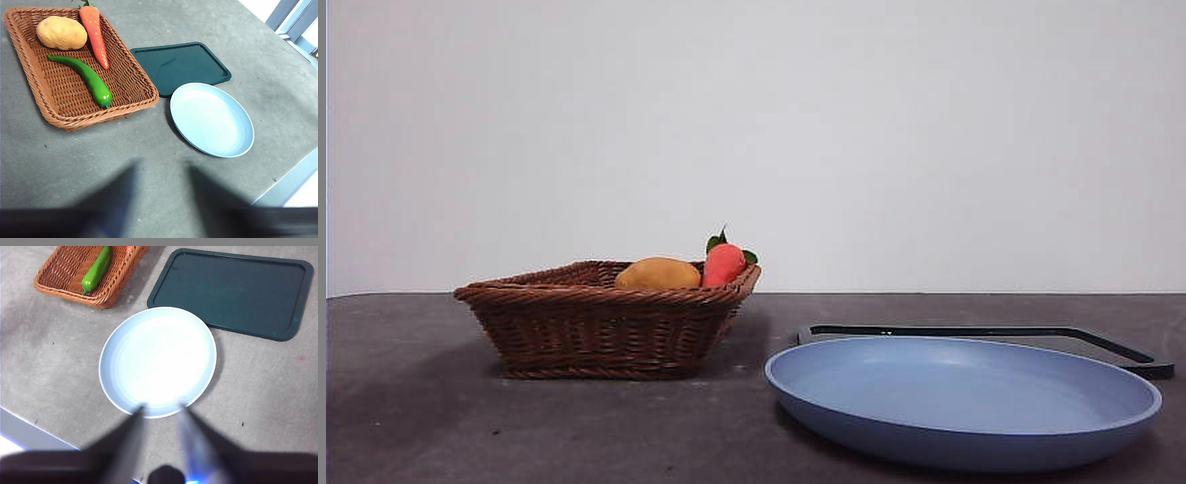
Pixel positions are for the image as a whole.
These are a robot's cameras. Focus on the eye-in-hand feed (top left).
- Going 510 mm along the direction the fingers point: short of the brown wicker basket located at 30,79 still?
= No
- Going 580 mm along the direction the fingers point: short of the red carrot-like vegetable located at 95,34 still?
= No
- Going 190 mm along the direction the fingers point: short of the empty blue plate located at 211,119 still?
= Yes
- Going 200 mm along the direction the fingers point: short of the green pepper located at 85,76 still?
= Yes
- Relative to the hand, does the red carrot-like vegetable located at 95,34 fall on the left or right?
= left
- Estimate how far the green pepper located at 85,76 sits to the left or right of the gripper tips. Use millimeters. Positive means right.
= -142
